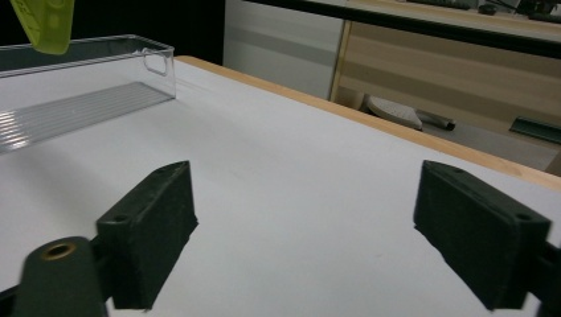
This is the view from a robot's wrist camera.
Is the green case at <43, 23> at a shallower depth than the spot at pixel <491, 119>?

yes

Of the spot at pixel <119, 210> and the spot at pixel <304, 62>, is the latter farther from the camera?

yes

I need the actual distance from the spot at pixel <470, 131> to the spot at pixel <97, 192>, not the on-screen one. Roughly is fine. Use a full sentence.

The distance of the spot at pixel <470, 131> from the spot at pixel <97, 192> is about 7 feet.

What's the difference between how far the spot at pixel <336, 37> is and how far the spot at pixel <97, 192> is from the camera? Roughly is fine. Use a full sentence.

The front-to-back separation from the spot at pixel <97, 192> back to the spot at pixel <336, 37> is 4 feet.

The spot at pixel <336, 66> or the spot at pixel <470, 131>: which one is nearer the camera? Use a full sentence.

The spot at pixel <336, 66> and the spot at pixel <470, 131> differ in depth, and the closer of them is the spot at pixel <336, 66>.

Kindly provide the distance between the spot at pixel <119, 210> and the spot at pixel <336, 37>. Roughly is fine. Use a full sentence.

The straight-line distance between the spot at pixel <119, 210> and the spot at pixel <336, 37> is 5 feet.

